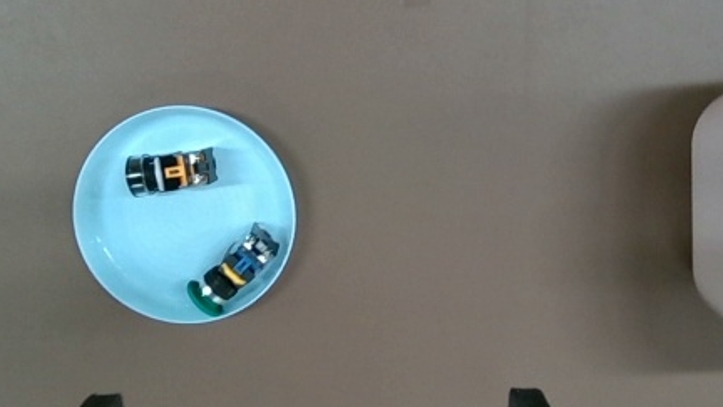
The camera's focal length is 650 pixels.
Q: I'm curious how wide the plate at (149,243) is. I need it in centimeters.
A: 18.7cm
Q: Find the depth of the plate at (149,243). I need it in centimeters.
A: 56.2cm
